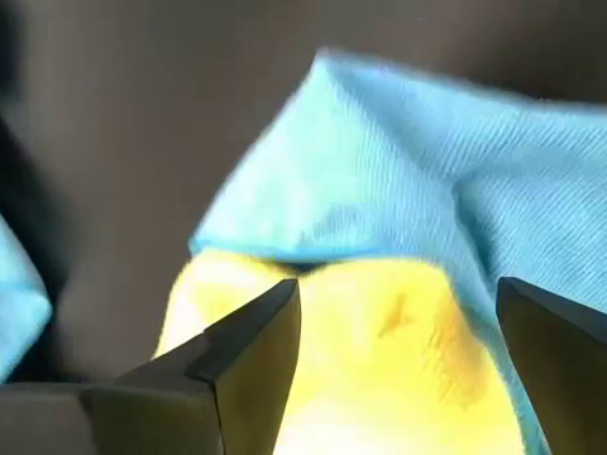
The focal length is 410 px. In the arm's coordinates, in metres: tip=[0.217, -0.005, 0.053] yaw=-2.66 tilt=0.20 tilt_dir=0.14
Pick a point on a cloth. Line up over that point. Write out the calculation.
Cloth: at (0, 307)
Spot straight below the gripper: (401, 287)
Offset right in the picture ≈ -0.216 m
Offset up in the picture ≈ -0.048 m
Picture right, in the arm's axes = (cos(yaw), sin(yaw)) = (cos(-2.66), sin(-2.66)) = (-0.886, -0.463)
Picture up, in the arm's axes = (-sin(yaw), cos(yaw)) = (0.463, -0.886)
Move = offset right × picture right + offset up × picture up = -0.216 × (-0.886, -0.463) + (-0.048) × (0.463, -0.886) = (0.169, 0.143) m
Goal = tip + move = (0.217, -0.005) + (0.169, 0.143) = (0.386, 0.138) m
Distance to move = √(0.169² + 0.143²) = 0.221 m
Lined up before moving (within 0.02 m)? 0.221 ≥ 0.02, so no
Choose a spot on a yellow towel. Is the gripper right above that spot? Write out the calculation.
Yellow towel: at (397, 392)
Spot straight below the gripper: (401, 287)
Offset right in the picture ≈ 0.001 m
Offset up in the picture ≈ -0.029 m
Picture right, in the arm's axes = (cos(yaw), sin(yaw)) = (cos(-2.66), sin(-2.66)) = (-0.886, -0.463)
Picture up, in the arm's axes = (-sin(yaw), cos(yaw)) = (0.463, -0.886)
Move = offset right × picture right + offset up × picture up = 0.001 × (-0.886, -0.463) + (-0.029) × (0.463, -0.886) = (-0.014, 0.025) m
Goal = tip + move = (0.217, -0.005) + (-0.014, 0.025) = (0.203, 0.020) m
Distance to move = √((-0.014)² + 0.025²) = 0.029 m
Lined up (within 0.02 m)? 0.029 ≥ 0.02, so no
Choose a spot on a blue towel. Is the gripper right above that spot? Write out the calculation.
Blue towel: at (588, 200)
Spot straight below the gripper: (401, 287)
Offset right in the picture ≈ 0.059 m
Offset up in the picture ≈ 0.020 m
Picture right, in the arm's axes = (cos(yaw), sin(yaw)) = (cos(-2.66), sin(-2.66)) = (-0.886, -0.463)
Picture up, in the arm's axes = (-sin(yaw), cos(yaw)) = (0.463, -0.886)
Move = offset right × picture right + offset up × picture up = 0.059 × (-0.886, -0.463) + 0.020 × (0.463, -0.886) = (-0.043, -0.045) m
Goal = tip + move = (0.217, -0.005) + (-0.043, -0.045) = (0.174, -0.050) m
Distance to move = √((-0.043)² + (-0.045)²) = 0.062 m
Lined up (within 0.02 m)? 0.062 ≥ 0.02, so no
